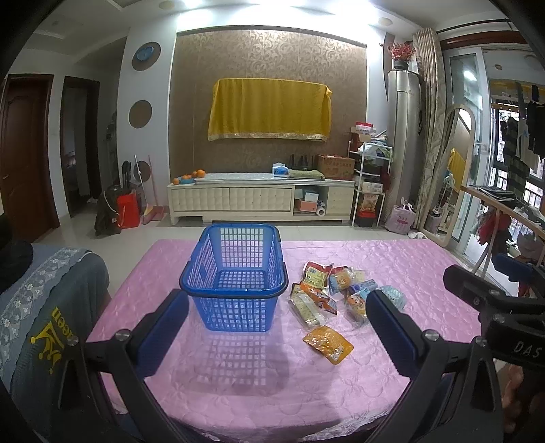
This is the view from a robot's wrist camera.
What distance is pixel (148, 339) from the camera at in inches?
2.5 inches
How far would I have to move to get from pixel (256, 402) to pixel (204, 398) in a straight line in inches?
3.1 inches
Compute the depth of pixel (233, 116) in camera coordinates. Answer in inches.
65.7 inches
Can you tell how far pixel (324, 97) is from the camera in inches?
65.2 inches
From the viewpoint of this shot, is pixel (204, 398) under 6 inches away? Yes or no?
no
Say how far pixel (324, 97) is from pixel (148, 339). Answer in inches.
83.1 inches
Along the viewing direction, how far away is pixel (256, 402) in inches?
8.9 inches
